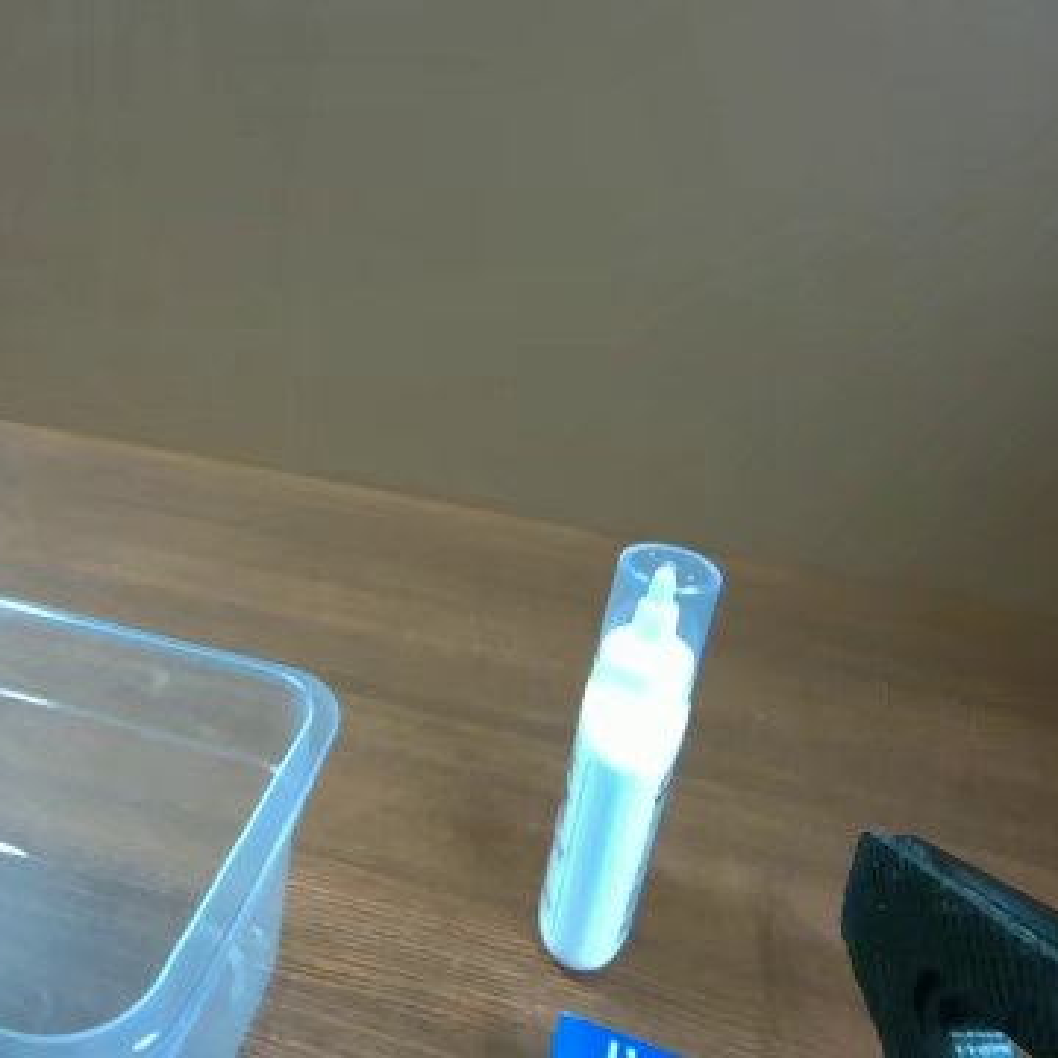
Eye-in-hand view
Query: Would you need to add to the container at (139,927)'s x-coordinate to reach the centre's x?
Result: yes
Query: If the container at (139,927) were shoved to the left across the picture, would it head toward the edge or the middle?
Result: the edge
